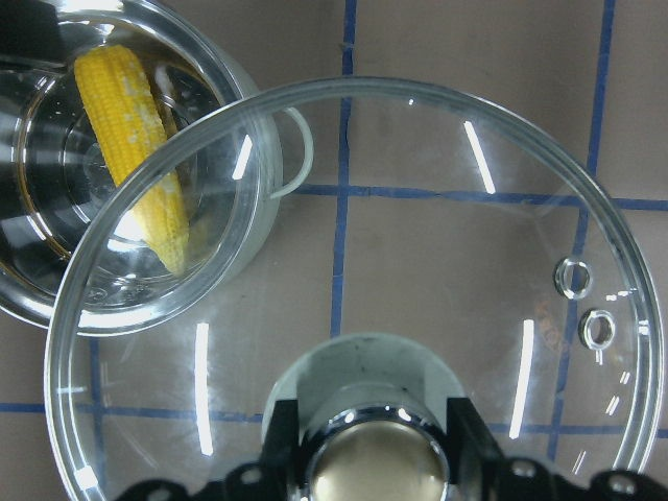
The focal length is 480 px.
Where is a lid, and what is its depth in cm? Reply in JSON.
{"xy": [442, 227], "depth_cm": 46.8}
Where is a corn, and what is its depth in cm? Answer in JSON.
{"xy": [115, 89], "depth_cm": 35.7}
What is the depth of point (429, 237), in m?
0.469
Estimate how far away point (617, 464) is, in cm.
20.4
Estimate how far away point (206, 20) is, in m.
0.438
